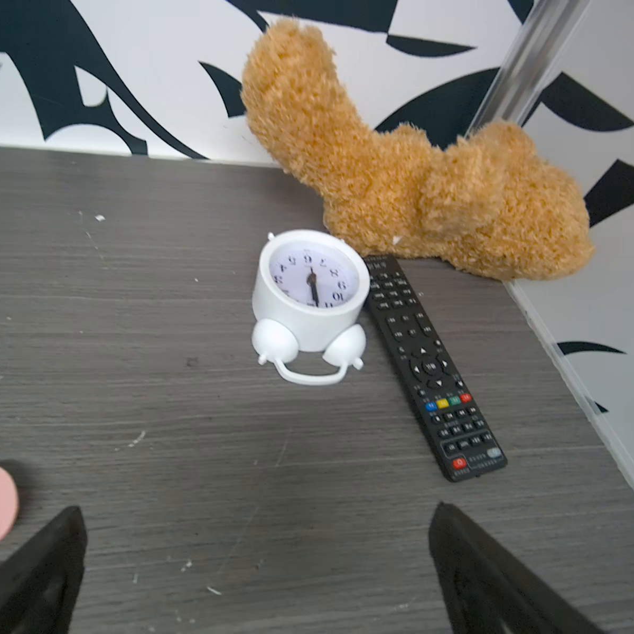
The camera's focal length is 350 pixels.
| the black remote at column 455, row 426 max extent | 18cm |
| estimated depth of the black remote at column 455, row 426 | 24cm |
